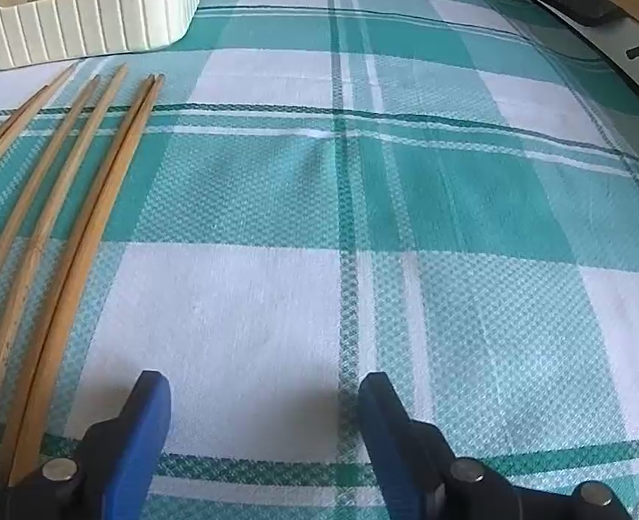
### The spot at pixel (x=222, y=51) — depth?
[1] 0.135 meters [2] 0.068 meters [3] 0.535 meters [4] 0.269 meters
4

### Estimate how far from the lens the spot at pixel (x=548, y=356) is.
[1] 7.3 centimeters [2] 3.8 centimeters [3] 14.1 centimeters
3

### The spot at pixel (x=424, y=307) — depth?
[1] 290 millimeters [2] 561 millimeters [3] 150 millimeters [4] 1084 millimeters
3

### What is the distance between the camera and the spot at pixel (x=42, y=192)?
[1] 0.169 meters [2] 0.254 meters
1

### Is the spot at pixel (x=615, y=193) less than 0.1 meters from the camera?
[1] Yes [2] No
2

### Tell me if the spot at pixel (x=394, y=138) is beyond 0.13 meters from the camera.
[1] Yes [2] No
1

